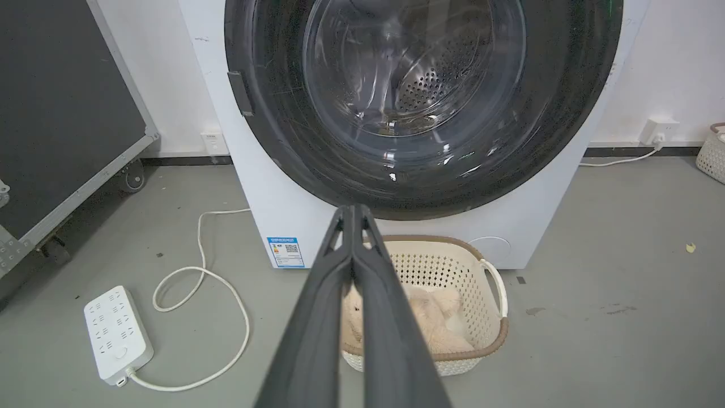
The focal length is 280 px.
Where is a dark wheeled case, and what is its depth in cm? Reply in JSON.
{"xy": [62, 113], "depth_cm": 74.0}
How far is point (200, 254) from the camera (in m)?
0.794
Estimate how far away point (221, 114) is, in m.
0.439
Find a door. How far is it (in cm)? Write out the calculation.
Position in the image: (567, 113)
Edges: (239, 110), (591, 110)
Apparent size = 591 - 239 = 352 px
True size ~ 48.5 cm
Distance = focal length * true size / apparent size = 280 * 48.5 / 352 = 38.6 cm
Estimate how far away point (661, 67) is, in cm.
83.6
